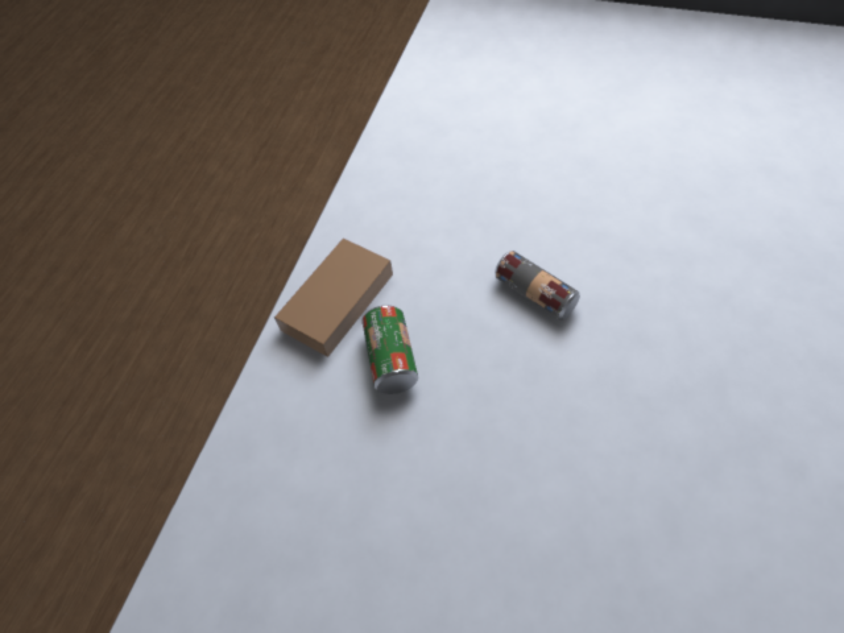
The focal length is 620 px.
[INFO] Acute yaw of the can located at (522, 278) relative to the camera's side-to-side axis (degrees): 42
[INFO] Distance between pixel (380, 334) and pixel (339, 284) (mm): 135
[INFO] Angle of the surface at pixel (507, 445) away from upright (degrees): 90
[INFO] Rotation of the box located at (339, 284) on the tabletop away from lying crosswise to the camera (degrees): 58
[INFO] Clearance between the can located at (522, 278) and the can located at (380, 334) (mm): 165
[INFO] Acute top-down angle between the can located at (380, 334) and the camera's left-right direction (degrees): 78
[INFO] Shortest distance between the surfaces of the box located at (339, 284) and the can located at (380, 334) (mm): 25
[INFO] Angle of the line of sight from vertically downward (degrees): 33
